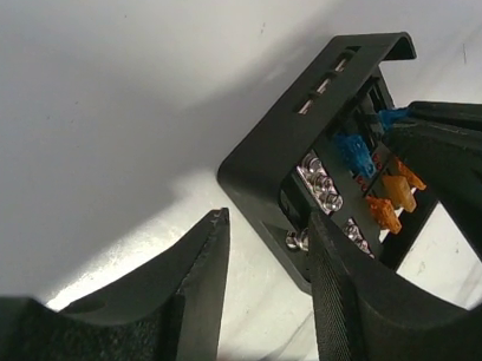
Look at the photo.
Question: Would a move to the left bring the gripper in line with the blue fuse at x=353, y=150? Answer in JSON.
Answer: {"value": false}

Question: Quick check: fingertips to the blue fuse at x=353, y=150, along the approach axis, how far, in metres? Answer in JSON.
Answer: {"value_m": 0.028}

